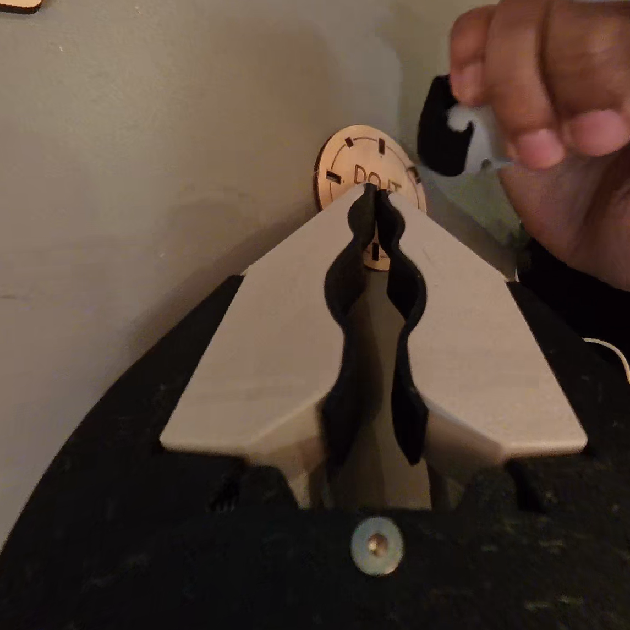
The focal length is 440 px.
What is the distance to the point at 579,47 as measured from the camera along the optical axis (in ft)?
0.272

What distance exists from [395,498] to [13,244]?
0.126 meters

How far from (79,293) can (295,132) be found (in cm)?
7.6

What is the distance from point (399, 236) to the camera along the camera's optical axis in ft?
0.348

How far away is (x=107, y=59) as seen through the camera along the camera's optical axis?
0.106 meters

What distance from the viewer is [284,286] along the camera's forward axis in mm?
96

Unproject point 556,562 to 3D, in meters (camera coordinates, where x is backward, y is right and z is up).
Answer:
(-0.050, 0.027, -0.027)

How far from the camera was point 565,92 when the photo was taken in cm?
9.2

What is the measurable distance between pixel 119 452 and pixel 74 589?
1.7cm

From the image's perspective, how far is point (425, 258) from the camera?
10.0cm

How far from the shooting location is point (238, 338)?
0.087 m

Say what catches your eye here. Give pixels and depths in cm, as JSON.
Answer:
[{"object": "round wooden disc", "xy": [355, 167], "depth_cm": 14.7}, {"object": "grey table", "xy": [199, 58], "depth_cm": 11.9}]

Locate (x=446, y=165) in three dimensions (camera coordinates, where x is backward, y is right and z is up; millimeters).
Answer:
(-143, 46, 53)

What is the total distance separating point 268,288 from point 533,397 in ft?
0.182

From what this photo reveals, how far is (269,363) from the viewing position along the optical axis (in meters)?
0.082
